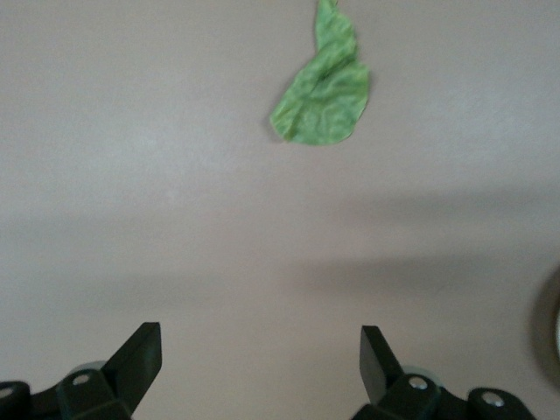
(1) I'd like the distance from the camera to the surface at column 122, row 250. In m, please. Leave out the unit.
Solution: 0.387
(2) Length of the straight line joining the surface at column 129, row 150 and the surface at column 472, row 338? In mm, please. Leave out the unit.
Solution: 434
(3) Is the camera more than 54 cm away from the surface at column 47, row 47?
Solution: no
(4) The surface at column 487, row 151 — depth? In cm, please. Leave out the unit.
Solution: 35.0
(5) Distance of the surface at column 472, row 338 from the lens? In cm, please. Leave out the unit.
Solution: 37.7
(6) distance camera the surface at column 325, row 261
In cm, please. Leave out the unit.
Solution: 37.5
